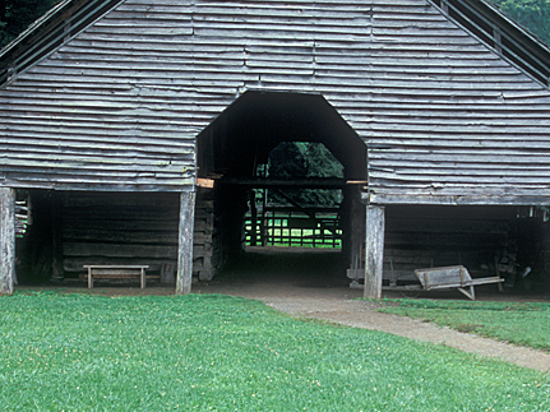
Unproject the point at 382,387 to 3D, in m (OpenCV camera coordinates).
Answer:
(1.23, 2.08, 8.41)

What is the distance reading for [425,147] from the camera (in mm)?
15699

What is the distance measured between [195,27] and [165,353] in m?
8.33

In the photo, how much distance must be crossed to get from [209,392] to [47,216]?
12686mm

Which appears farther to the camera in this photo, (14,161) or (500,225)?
(500,225)

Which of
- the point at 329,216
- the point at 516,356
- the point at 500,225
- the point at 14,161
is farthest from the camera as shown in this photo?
the point at 329,216

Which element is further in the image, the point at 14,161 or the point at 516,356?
the point at 14,161

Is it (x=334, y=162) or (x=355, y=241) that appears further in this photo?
(x=334, y=162)

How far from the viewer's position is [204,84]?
51.2ft

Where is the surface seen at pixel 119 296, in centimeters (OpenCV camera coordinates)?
(-333, 193, 1555)

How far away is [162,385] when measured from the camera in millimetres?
8243

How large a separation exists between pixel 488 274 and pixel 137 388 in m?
13.1

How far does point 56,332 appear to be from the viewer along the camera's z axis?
11.2 m

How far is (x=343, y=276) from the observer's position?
21.3 meters

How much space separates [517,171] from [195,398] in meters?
10.4

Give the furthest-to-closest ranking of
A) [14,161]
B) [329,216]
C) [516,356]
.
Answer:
1. [329,216]
2. [14,161]
3. [516,356]

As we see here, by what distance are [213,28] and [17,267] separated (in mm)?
9166

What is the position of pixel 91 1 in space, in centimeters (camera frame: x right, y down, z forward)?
(-413, -458, 1591)

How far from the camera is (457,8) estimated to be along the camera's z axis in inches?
643

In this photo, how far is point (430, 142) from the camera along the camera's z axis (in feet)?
51.6

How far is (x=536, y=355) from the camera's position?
1068cm

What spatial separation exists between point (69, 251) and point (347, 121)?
8297mm

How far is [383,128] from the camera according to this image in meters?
15.7
